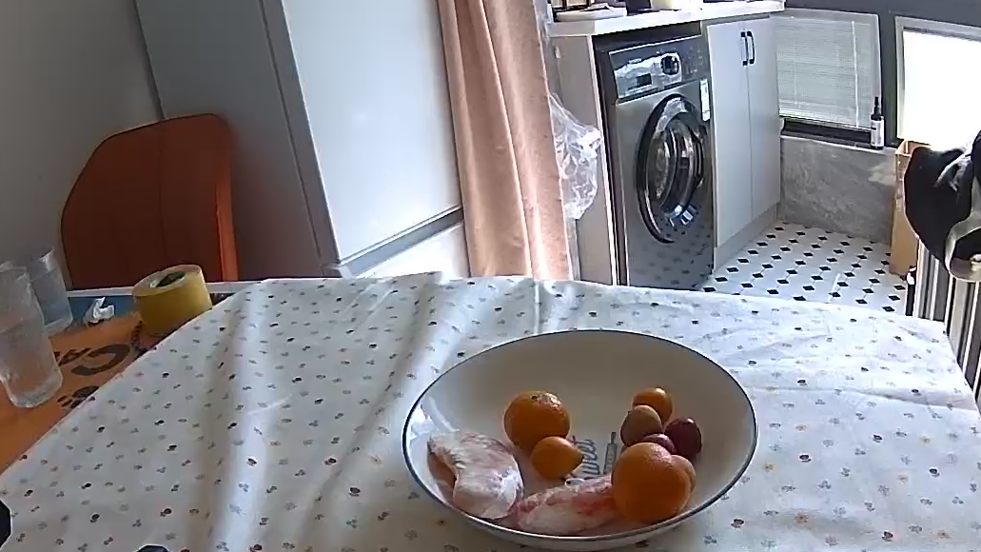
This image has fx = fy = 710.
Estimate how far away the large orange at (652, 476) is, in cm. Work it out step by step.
Physical size ≈ 3.9 cm
Edge pixels: (652, 443), (652, 523)
Size in the image = 523 - 443 = 80 px
Distance = focal length × physical size / size in the image = 710 × 3.9 / 80 = 34.6 cm
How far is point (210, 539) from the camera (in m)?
0.411
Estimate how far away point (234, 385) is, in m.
0.567
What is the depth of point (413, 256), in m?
1.354
